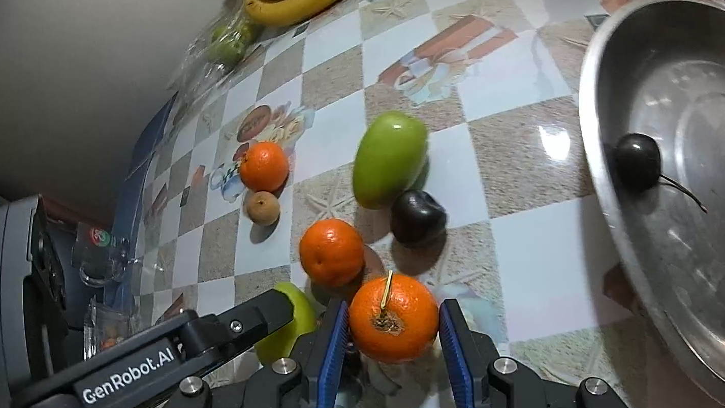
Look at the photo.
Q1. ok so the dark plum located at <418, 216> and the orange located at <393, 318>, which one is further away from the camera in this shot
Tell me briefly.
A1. The dark plum lies farther out.

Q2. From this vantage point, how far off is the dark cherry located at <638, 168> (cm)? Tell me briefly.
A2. Looks like 10.7 cm.

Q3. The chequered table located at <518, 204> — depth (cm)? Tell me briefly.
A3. That's 14.6 cm.

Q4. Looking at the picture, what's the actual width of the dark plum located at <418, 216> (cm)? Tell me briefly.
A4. 2.8 cm or so.

